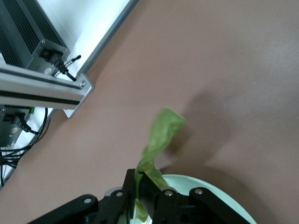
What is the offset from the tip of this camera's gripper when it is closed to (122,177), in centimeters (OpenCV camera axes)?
(-3.3, 4.1, 11.5)

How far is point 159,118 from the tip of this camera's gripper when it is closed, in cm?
5.9

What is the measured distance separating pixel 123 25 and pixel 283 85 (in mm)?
243

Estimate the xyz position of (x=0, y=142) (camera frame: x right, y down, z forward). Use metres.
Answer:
(-0.342, 0.069, 0.408)

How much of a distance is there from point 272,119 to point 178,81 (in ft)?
0.396

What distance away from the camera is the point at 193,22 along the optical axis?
24.4 centimetres

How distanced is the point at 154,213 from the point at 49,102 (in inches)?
9.91

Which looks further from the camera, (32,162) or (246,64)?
(32,162)

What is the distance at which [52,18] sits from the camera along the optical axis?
39.0 centimetres

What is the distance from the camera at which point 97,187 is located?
0.981 ft

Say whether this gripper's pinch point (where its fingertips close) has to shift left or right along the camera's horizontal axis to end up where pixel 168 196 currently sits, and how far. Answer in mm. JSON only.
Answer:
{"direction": "right", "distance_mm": 22}

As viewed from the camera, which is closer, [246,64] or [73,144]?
[246,64]

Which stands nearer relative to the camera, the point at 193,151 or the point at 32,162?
the point at 193,151

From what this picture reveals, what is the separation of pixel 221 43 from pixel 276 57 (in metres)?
0.063

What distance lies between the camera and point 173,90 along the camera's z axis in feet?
0.823

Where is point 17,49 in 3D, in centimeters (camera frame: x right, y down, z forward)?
(-26.5, -12.5, 35.5)

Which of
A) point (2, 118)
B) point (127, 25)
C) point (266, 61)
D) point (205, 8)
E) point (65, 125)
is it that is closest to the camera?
point (266, 61)

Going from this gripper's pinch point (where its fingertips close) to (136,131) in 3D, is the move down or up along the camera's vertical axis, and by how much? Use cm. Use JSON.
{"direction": "up", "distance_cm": 3.2}

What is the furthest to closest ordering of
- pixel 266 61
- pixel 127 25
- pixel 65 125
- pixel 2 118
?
1. pixel 2 118
2. pixel 65 125
3. pixel 127 25
4. pixel 266 61

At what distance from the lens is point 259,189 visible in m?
0.199

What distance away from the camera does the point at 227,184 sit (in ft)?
0.701

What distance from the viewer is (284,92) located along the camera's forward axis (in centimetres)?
19.4

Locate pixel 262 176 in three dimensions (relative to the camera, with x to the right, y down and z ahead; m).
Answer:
(0.124, 0.071, 0.198)

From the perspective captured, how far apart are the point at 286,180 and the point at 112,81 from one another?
26.5 cm

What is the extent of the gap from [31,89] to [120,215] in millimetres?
224

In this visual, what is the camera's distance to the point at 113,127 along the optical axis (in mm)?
292

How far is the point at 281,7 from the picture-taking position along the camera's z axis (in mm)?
200
